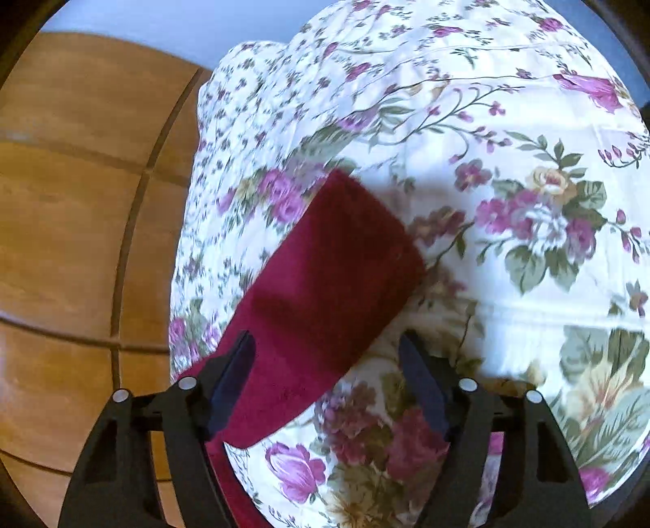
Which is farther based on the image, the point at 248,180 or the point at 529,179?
the point at 248,180

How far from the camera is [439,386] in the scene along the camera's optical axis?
7.1 cm

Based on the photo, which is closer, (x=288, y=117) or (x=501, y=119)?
(x=501, y=119)

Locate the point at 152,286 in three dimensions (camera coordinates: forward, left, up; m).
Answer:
(0.487, 0.406, -0.032)

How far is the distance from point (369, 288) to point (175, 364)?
1.657ft

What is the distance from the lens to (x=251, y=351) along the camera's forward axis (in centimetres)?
11.1

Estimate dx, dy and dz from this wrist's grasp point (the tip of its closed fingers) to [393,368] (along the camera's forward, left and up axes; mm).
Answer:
(7, -37, -19)

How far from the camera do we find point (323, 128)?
227mm

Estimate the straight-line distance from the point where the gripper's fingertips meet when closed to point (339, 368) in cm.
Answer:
3.7

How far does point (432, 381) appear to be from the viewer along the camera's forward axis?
0.075 meters

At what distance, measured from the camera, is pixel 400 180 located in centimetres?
15.4

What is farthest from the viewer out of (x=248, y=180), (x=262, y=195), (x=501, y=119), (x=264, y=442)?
(x=248, y=180)

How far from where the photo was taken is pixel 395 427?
0.125 meters

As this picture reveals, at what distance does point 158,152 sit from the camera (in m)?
0.487

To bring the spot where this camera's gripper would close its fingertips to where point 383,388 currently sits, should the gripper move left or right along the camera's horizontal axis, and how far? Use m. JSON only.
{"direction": "right", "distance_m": 0.033}

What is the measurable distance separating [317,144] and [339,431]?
25.0 centimetres

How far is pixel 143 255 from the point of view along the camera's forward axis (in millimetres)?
473

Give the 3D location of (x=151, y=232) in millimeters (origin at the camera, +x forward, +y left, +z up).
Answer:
(489, 415, 97)

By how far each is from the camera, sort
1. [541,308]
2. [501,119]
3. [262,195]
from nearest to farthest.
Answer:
1. [541,308]
2. [501,119]
3. [262,195]

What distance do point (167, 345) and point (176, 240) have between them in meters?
0.256

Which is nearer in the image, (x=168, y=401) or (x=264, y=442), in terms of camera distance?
(x=168, y=401)

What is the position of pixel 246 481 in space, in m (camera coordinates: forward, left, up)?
(0.226, 0.102, -0.264)

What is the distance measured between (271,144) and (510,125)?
292 millimetres

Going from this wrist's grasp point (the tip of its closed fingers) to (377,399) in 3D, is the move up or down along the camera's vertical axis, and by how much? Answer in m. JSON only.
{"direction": "down", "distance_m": 0.041}

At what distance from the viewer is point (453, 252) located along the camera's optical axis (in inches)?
4.84

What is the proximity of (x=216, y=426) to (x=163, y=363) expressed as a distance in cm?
57.5

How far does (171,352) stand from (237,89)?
60.1cm
